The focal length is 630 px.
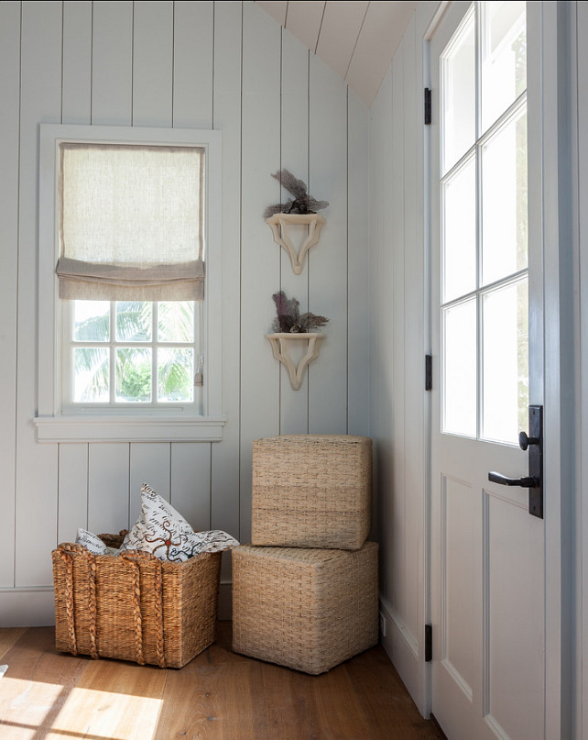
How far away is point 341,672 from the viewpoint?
2.31 metres

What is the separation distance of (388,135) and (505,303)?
1.33 meters

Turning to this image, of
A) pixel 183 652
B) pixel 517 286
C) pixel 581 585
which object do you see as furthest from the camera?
pixel 183 652

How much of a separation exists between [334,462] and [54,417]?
1.30 metres

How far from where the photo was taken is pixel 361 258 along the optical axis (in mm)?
2990

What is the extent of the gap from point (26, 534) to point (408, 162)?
2.26 meters

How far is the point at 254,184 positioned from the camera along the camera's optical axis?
9.66 feet

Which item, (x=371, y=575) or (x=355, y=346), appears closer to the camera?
(x=371, y=575)

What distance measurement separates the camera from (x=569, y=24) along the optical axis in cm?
119

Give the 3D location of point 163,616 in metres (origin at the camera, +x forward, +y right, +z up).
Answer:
(2.36, -0.49, -0.92)

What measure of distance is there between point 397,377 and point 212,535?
39.1 inches

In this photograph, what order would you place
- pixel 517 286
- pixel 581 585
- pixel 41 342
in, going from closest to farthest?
pixel 581 585 → pixel 517 286 → pixel 41 342

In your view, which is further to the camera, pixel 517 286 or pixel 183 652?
pixel 183 652

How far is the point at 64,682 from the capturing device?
2232mm

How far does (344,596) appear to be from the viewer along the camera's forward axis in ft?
7.80

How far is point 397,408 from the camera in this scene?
8.02 feet

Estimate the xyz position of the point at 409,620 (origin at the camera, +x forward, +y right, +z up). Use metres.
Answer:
(2.24, 0.41, -0.89)

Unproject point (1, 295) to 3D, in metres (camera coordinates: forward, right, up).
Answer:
(2.84, -1.32, 0.33)

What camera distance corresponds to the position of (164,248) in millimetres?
2924

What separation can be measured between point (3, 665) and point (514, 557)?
76.7 inches

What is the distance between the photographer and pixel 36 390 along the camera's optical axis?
2.85 metres

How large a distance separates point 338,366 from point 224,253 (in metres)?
0.75

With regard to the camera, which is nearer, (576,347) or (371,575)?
(576,347)
